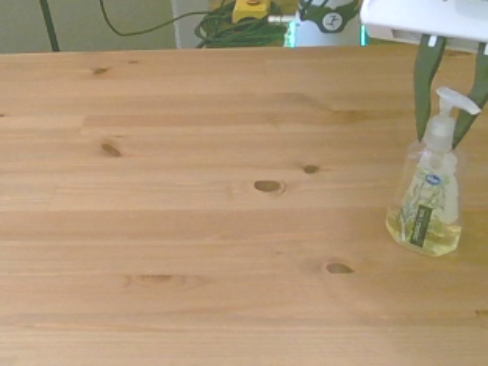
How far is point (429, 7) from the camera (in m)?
0.58
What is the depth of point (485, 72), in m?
0.55
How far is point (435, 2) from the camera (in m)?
0.58
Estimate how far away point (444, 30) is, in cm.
56.9
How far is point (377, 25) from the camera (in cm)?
60.2
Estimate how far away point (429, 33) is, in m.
0.58
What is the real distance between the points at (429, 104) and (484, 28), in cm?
8.4
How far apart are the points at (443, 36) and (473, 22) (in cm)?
3.3
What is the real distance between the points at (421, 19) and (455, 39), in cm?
4.1
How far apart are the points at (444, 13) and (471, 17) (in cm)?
2.4
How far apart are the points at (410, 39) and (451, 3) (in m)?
0.05
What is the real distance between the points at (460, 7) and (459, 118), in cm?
10.7
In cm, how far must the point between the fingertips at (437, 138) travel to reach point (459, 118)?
2.7
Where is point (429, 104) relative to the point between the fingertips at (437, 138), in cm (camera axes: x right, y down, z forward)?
-0.6, -3.1, 0.3
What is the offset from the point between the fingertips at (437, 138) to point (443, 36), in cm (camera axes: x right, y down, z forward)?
1.7, -9.4, 3.4
